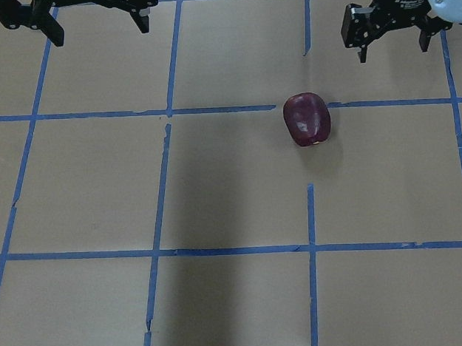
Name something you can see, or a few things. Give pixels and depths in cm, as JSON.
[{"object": "dark red apple", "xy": [306, 115], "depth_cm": 80.2}]
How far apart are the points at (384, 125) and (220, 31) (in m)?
0.35
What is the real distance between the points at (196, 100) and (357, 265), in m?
0.39
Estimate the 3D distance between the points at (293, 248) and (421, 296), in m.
0.20
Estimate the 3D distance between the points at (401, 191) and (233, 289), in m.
0.30
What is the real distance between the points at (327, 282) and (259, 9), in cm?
50.5
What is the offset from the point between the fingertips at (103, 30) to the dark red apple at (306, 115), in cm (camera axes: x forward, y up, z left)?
25.4, -9.1, -22.0
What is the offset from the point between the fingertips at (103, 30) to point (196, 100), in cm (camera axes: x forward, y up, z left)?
35.2, -6.6, -3.1
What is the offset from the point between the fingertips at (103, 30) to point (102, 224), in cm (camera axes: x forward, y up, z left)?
27.2, -26.4, 10.4
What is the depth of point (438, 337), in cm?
72.4
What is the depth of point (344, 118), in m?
0.87
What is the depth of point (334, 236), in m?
0.79
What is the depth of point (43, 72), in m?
0.94
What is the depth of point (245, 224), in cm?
80.4
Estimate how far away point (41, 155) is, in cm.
87.3
